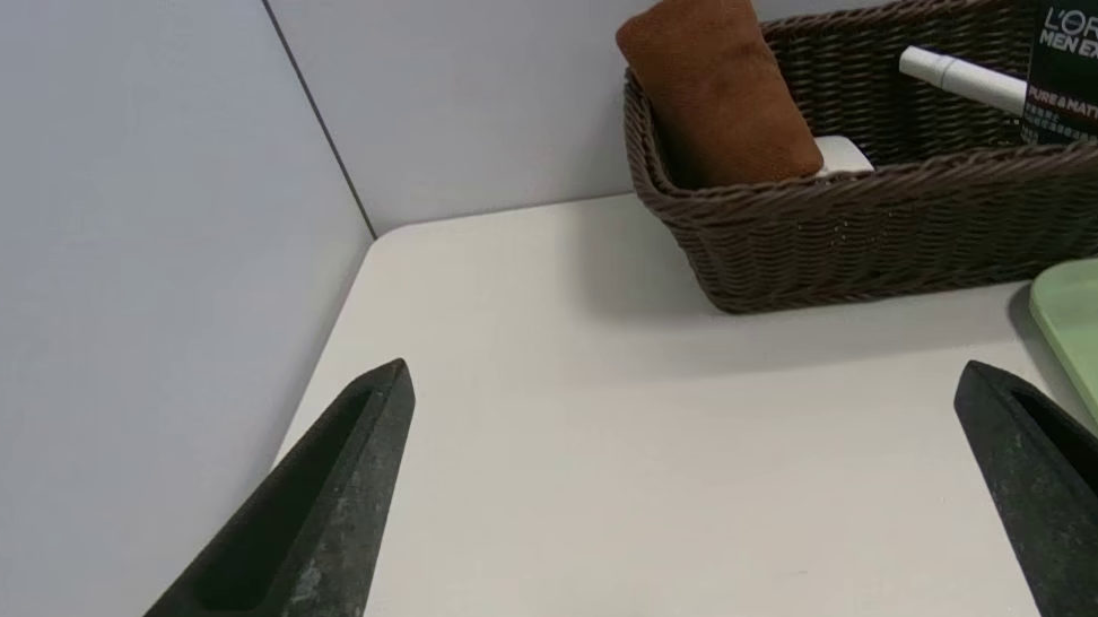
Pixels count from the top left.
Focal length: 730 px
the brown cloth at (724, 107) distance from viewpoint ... 0.405 m.
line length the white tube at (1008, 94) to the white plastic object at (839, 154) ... 0.097 m.
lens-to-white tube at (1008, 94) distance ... 0.416 m.
